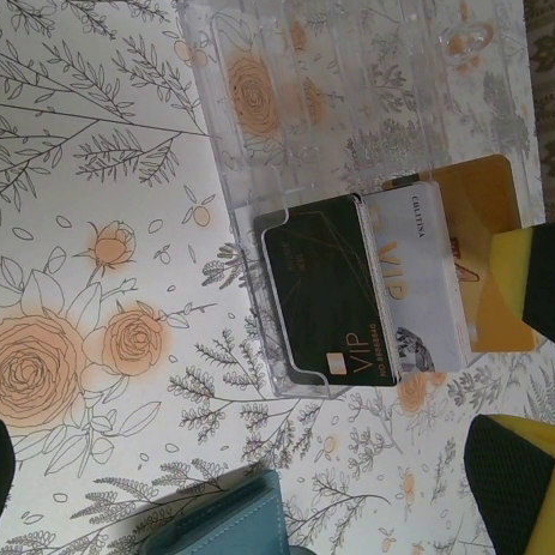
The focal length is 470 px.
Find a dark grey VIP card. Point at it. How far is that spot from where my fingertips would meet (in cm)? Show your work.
Where the fingertips would meet: at (237, 439), depth: about 9.4 cm
Dark grey VIP card: at (321, 276), depth: about 21.6 cm
Ahead = object depth - fingertip depth = 21.6 - 9.4 = 12.2 cm
Right of the fingertips: about 4.1 cm
Down from the fingertips: about -3.1 cm
Straight-line distance = sqrt(ahead^2 + right^2 + down^2) = sqrt(12.2^2 + 4.1^2 + (-3.1)^2) = 13.2 cm
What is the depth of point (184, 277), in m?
0.207
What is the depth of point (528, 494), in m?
0.075
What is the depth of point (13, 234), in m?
0.161
